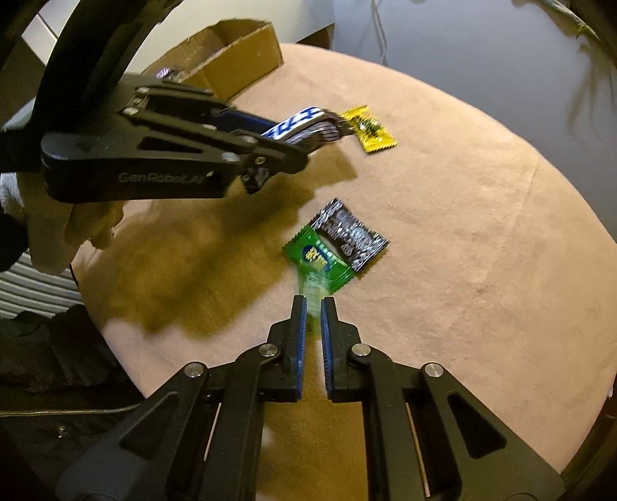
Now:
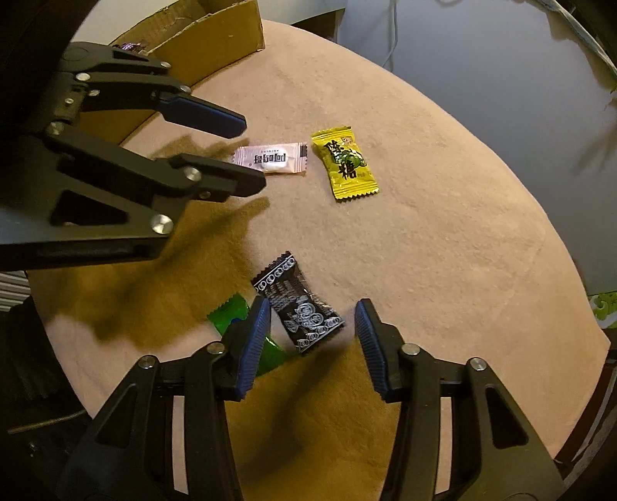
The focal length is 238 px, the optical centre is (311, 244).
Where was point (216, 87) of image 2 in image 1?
[255, 94]
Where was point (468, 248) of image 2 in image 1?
[476, 175]
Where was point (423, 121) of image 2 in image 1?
[419, 95]
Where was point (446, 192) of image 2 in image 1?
[448, 139]
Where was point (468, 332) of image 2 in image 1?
[495, 239]
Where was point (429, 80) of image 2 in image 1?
[426, 74]
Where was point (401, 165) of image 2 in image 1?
[410, 125]
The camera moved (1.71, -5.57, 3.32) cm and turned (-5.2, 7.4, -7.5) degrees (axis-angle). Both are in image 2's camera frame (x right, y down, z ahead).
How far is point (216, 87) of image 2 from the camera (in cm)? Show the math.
Same point in image 1: (255, 94)
Lens distortion: too large to triangulate
Estimated depth ≈ 16.3 cm
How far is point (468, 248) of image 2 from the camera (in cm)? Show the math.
Same point in image 1: (476, 175)
Lens distortion: too large to triangulate
Estimated depth ≈ 13.0 cm
